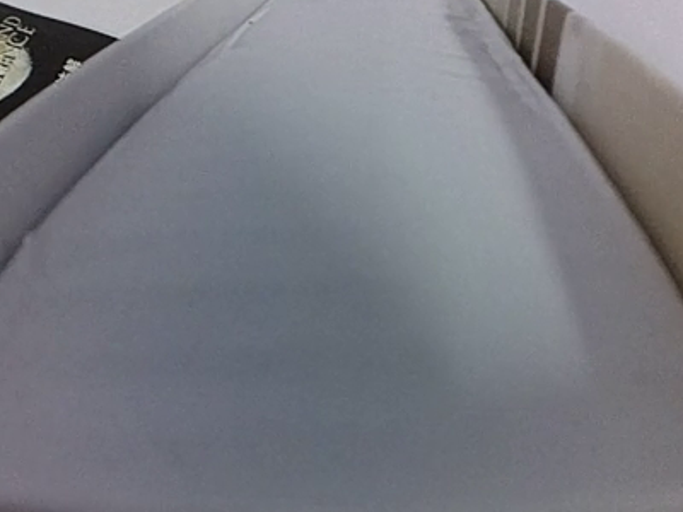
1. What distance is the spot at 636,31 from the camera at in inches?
17.4 in
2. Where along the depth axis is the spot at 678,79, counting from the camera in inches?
18.3 in
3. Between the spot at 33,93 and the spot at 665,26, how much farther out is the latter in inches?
4.7 in
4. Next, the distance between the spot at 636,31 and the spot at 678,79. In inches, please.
2.7 in
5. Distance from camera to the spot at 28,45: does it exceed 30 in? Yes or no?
no
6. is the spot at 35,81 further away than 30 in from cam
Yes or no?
no
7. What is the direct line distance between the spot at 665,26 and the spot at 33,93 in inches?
19.3 in
